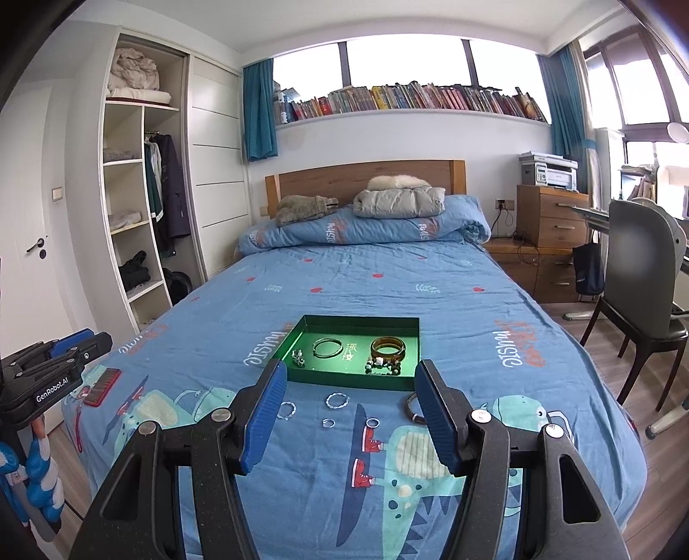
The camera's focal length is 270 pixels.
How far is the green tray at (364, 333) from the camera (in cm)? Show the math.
Actual size ≈ 31.1 cm
Edge pixels: (276, 350), (419, 354)
Size in pixels = √((419 − 276)² + (354 − 350)²) = 143 px
Distance = focal length × actual size / size in pixels = 270 × 31.1 / 143 = 58.7 cm
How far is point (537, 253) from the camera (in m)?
1.473
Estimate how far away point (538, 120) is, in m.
1.392
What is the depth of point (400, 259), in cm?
121.9
